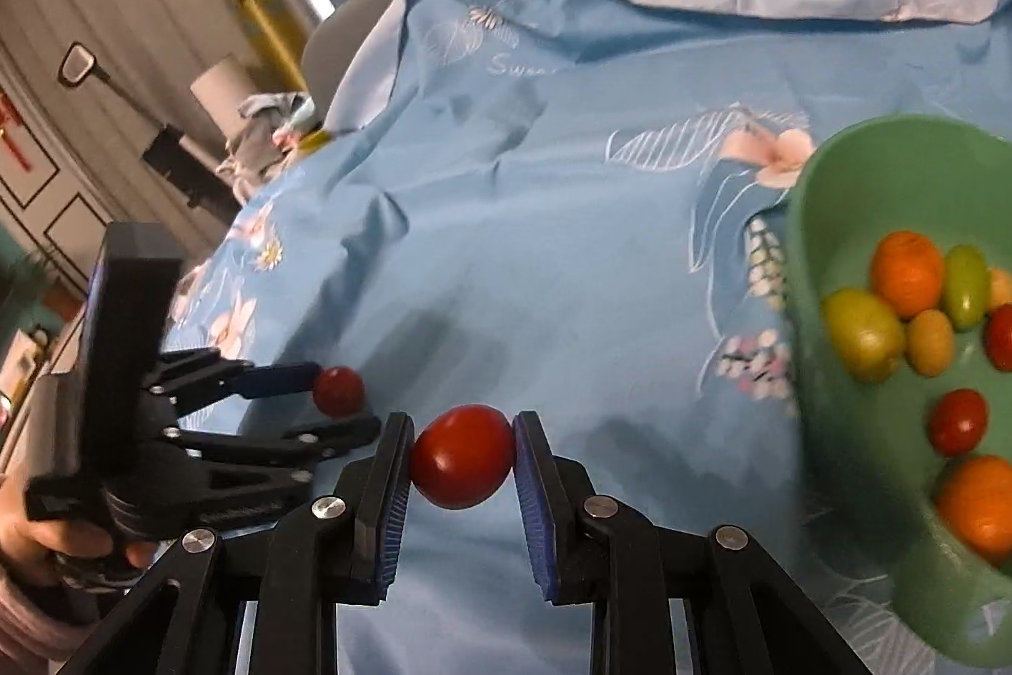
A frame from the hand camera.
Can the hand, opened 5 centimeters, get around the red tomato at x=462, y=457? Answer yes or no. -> Yes
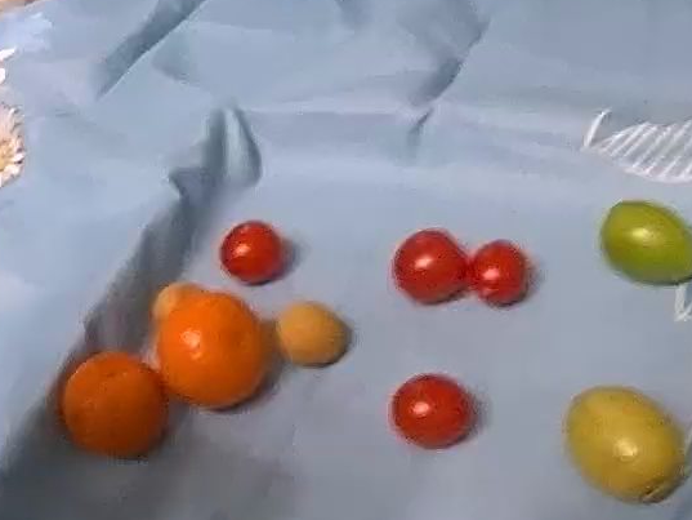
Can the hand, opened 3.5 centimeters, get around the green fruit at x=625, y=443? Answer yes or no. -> No
